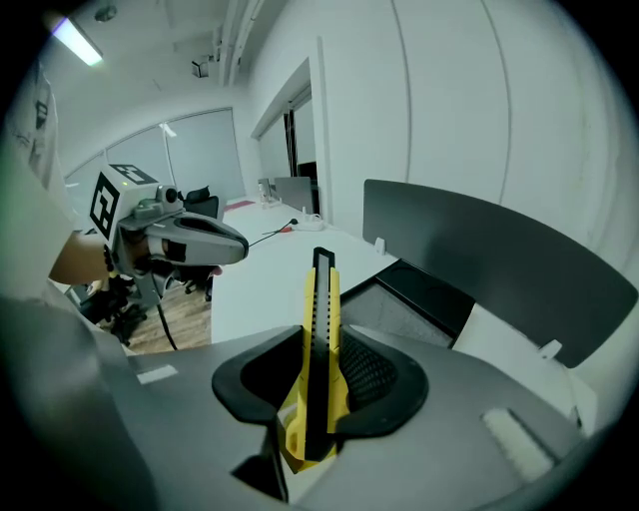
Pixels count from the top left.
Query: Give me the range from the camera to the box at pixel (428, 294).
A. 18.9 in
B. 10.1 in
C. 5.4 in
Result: B
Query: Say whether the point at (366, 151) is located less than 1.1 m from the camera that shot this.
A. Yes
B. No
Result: A
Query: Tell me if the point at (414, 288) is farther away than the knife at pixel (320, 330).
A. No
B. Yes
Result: B
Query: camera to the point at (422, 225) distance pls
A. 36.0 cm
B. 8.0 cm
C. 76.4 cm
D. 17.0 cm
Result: A
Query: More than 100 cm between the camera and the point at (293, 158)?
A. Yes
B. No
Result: A
